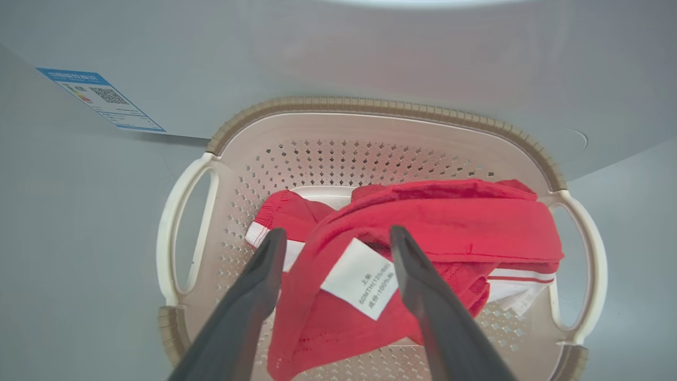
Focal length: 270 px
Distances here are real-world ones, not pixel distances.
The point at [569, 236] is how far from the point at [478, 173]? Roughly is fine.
9 in.

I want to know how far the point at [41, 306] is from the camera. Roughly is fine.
9 in.

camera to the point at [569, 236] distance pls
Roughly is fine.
14 in.

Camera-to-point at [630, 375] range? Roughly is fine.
12 in.

